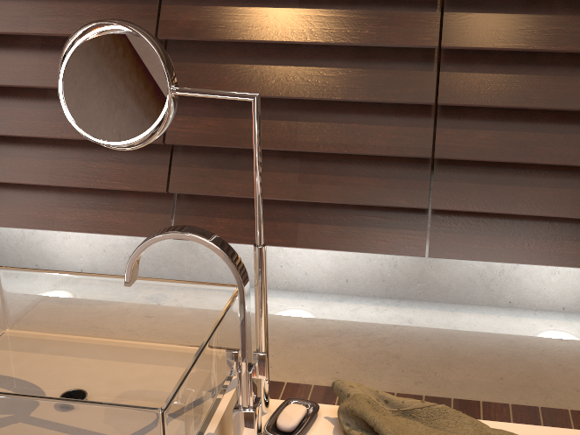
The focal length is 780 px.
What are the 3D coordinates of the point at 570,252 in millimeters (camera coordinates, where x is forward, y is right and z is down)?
(2734, 1007, 125)

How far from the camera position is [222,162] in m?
2.93

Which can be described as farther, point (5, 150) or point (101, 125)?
point (5, 150)

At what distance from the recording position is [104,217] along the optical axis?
308 centimetres

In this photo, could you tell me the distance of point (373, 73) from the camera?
2.68 metres

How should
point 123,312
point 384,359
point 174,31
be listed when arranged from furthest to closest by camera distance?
1. point 174,31
2. point 384,359
3. point 123,312

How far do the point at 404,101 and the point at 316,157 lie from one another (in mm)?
408

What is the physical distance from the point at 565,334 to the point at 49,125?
208 centimetres

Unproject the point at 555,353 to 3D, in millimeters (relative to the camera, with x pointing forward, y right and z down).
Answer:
(2551, 889, 455)

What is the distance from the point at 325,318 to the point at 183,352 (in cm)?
178

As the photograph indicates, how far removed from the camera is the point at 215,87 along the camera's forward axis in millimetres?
2782

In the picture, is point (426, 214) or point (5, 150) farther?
point (5, 150)

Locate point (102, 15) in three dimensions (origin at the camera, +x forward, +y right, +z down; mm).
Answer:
(2805, -660, -714)

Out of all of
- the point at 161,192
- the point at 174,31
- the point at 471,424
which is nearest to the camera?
the point at 471,424

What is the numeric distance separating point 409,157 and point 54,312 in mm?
1781

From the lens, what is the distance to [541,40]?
250 cm

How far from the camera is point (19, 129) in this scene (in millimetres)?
3000

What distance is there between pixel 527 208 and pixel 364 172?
1.94 feet

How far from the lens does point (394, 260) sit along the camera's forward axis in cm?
305

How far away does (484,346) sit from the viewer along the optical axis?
8.54ft

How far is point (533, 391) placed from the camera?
2.34 metres

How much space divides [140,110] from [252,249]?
2.07 m

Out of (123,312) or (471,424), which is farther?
(123,312)
